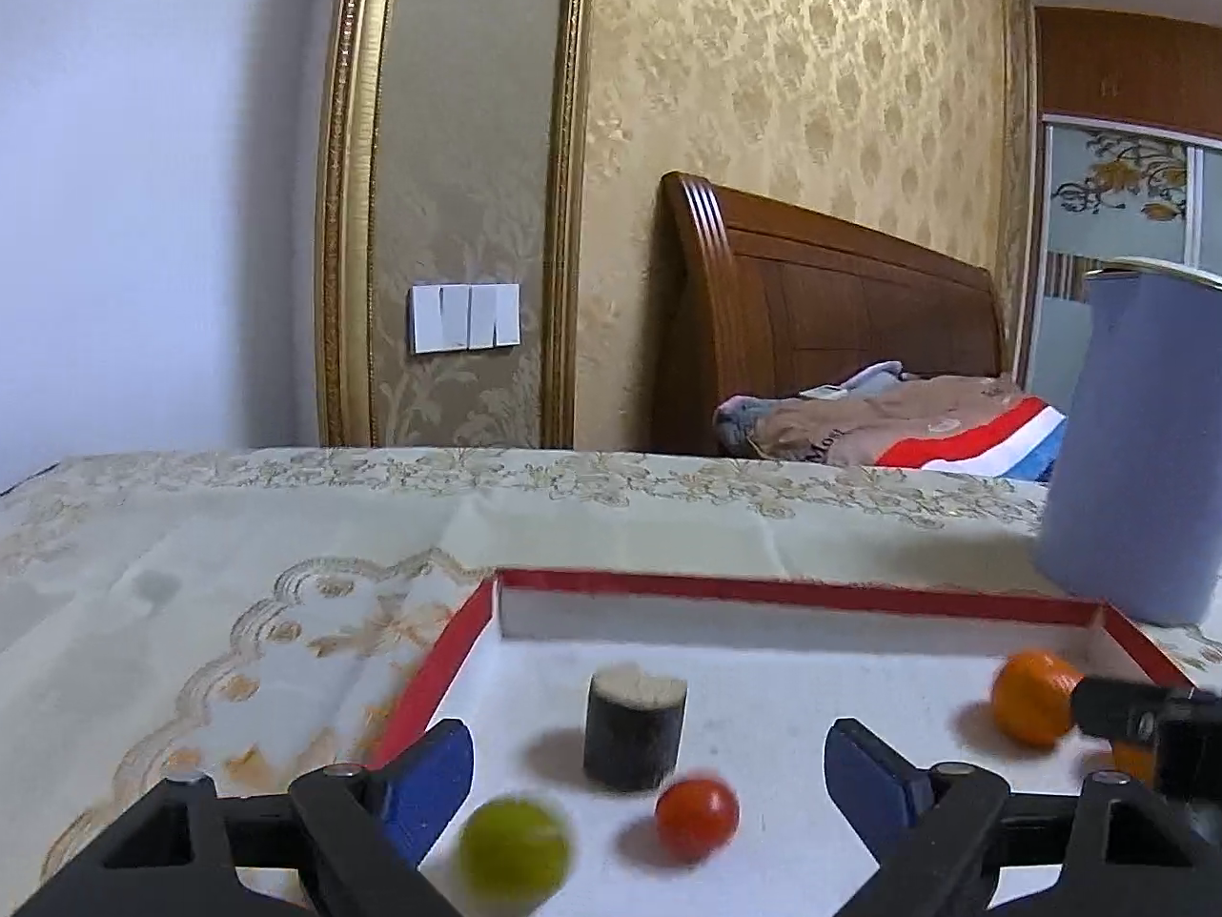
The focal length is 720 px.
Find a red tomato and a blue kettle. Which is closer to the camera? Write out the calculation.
Red tomato: pixel (696, 809), depth ≈ 20.4 cm
Blue kettle: pixel (1178, 422), depth ≈ 35.0 cm
Compare the depths: 20.4 < 35.0
Closer to the camera: red tomato
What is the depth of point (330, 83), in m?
0.644
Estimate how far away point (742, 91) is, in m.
1.210
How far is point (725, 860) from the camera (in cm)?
21.1
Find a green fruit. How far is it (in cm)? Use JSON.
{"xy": [516, 848], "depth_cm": 17.3}
